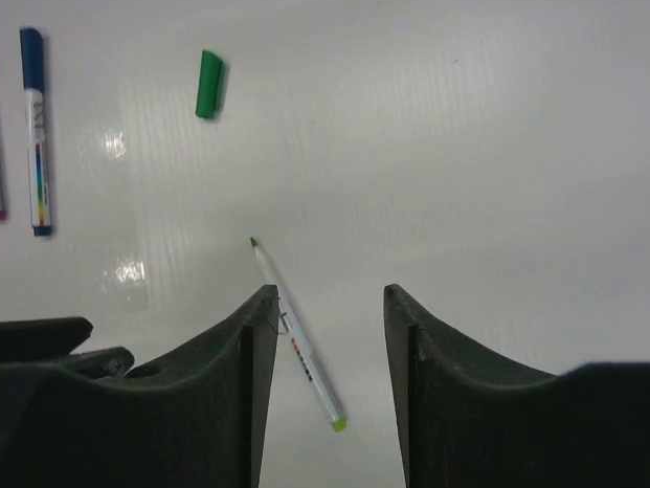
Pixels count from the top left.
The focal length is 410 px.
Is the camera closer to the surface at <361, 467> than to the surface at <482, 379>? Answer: No.
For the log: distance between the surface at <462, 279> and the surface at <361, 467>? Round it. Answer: 14 cm.
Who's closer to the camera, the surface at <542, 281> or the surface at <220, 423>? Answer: The surface at <220, 423>.
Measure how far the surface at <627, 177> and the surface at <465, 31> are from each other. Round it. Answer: 13 cm.
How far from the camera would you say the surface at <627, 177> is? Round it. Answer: 24 cm.
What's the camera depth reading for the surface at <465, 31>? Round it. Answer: 25 cm.
